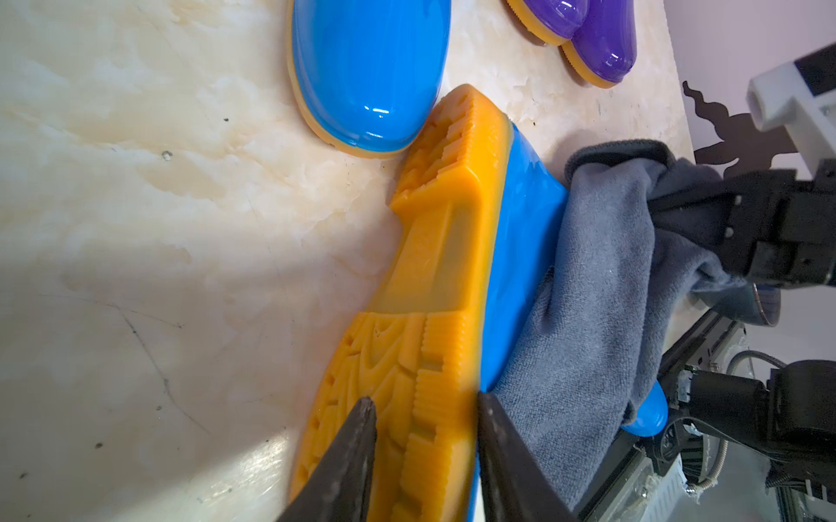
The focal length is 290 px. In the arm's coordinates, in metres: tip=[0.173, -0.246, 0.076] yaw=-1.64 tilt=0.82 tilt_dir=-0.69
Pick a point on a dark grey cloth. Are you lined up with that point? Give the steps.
Dark grey cloth: at (576, 381)
Going straight down, the gripper lands at: (421, 416)
Offset right in the picture ≈ 0.112 m
Offset up in the picture ≈ -0.007 m (as if seen from straight overhead; perspective puts the point's pixel above the landing spot)
Picture right, in the arm's axes = (cos(yaw), sin(yaw)) = (cos(-1.64), sin(-1.64)) = (-0.069, -0.998)
Picture up, in the arm's axes = (-sin(yaw), cos(yaw)) = (0.998, -0.069)
Move = offset right * picture right + offset up * picture up = 0.112 * (-0.069, -0.998) + (-0.007) * (0.998, -0.069) = (-0.015, -0.111) m
New position = tip + move = (0.173, -0.246) + (-0.015, -0.111) = (0.158, -0.357) m
Length of the move = sqrt((-0.015)^2 + (-0.111)^2) = 0.112 m
Lined up (within 0.02 m)? 0.112 >= 0.02, so no
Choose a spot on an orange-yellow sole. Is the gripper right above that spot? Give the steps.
Orange-yellow sole: at (407, 356)
Going straight down, the gripper lands at: (421, 416)
Offset right in the picture ≈ -0.002 m
Offset up in the picture ≈ 0.017 m
Picture right, in the arm's axes = (cos(yaw), sin(yaw)) = (cos(-1.64), sin(-1.64)) = (-0.069, -0.998)
Picture up, in the arm's axes = (-sin(yaw), cos(yaw)) = (0.998, -0.069)
Move = offset right * picture right + offset up * picture up = -0.002 * (-0.069, -0.998) + 0.017 * (0.998, -0.069) = (0.017, 0.001) m
New position = tip + move = (0.173, -0.246) + (0.017, 0.001) = (0.190, -0.245) m
Length of the move = sqrt(0.017^2 + 0.001^2) = 0.017 m
Lined up (within 0.02 m)? 0.017 < 0.02, so yes
